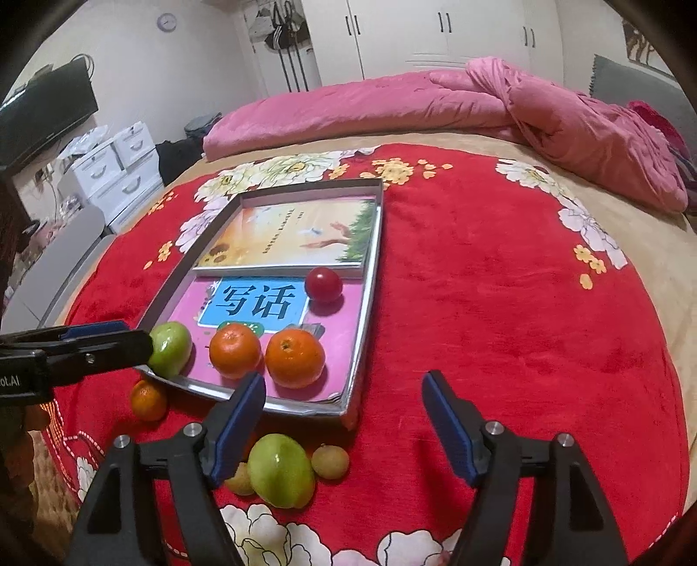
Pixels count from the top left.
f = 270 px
Query: Is it the pink quilt at (x=392, y=109) or the brownish round fruit at (x=330, y=460) that's closer to the camera?
Result: the brownish round fruit
Query: Estimate the distance from the camera to the surface at (x=341, y=447). In centimetres, please.
Result: 15.4 centimeters
Query: Give me the depth of the surface at (x=239, y=502). In centimetres, please.
Result: 13.7 centimeters
Query: Checking: how far is the surface at (x=241, y=423) from my camera right now? In centimetres, please.
Result: 8.6 centimeters
